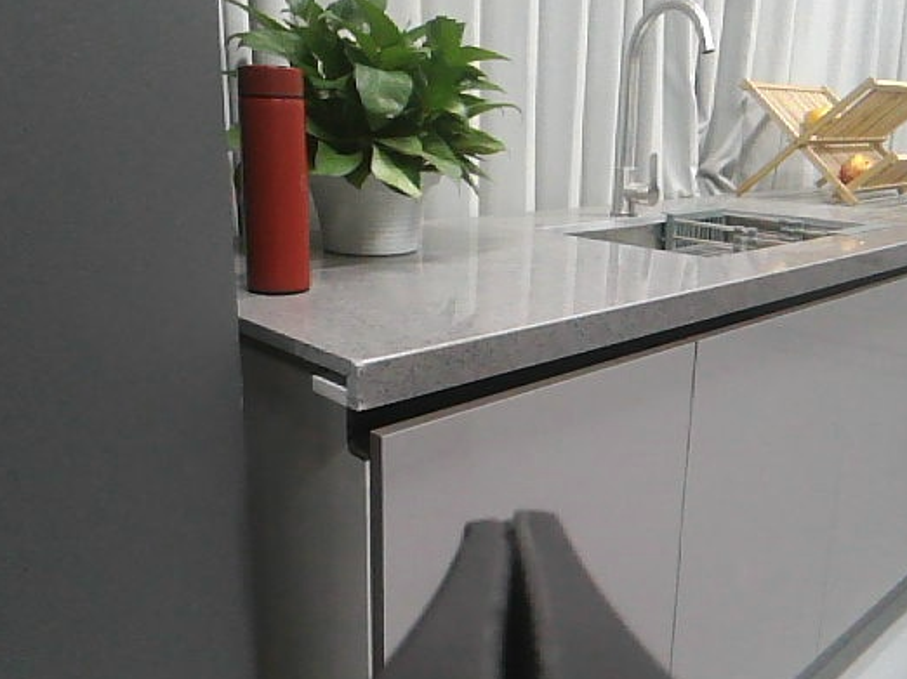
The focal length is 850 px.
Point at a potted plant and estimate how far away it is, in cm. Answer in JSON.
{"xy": [370, 113], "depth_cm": 109.2}
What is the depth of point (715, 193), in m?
2.185
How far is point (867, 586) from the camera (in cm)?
168.3
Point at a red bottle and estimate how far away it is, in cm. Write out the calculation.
Pixel: (277, 179)
Edges: (243, 180), (309, 178)
Size in the image = √((309 − 243)² + (180 − 178)²) = 66 px
Physical size ≈ 7.1 cm
Depth = focal length × physical size / size in the image = 850 × 7.1 / 66 = 91.4 cm
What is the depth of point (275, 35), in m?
1.134
